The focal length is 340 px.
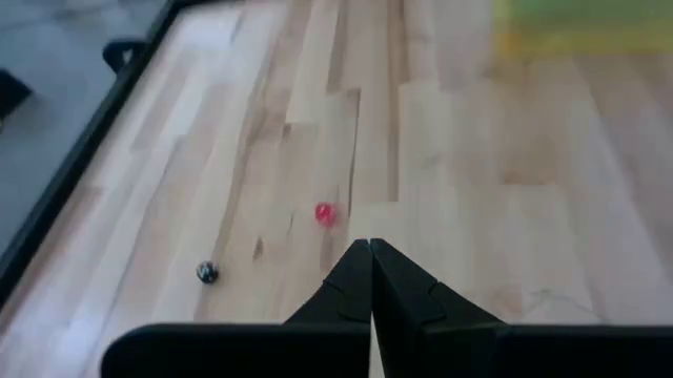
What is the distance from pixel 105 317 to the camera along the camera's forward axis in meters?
0.315

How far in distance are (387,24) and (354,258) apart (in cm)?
43.9

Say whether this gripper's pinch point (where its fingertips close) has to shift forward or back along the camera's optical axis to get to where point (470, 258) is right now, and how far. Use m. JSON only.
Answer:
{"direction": "forward", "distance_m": 0.154}

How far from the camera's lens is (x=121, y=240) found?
1.183ft

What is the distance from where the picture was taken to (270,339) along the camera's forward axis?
3.5 centimetres

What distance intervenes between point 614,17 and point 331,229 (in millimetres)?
324

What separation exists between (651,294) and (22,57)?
14.192 feet

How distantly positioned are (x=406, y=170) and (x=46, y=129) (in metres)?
2.855

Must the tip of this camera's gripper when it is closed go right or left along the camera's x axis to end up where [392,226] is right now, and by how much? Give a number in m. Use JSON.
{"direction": "right", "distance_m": 0.036}

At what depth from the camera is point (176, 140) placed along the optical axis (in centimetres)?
42.9

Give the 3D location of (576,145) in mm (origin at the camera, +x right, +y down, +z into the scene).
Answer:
(206, -41, 292)

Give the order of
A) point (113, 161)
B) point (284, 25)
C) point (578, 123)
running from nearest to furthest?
point (578, 123)
point (113, 161)
point (284, 25)

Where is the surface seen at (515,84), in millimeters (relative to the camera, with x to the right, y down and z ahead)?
(180, -110, 344)

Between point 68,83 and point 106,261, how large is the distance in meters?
2.997

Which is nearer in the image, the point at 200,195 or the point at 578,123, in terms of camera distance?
the point at 578,123

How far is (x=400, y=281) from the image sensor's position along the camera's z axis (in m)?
0.076

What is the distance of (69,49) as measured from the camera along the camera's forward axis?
287.3cm

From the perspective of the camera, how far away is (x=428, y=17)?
1.442 feet

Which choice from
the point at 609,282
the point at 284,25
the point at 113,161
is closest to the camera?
the point at 609,282

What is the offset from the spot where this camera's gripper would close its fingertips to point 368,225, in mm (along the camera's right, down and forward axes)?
(15, 10, 190)

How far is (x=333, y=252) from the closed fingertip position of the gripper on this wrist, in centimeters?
18.8

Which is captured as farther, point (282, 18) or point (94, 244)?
point (282, 18)

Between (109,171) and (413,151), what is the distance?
37.6 centimetres

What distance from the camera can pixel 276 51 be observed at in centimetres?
48.1

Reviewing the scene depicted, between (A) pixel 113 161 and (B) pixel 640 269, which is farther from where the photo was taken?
(A) pixel 113 161

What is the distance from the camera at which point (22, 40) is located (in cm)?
323.3

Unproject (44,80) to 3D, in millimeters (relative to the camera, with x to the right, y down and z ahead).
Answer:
(-2343, -890, 2678)
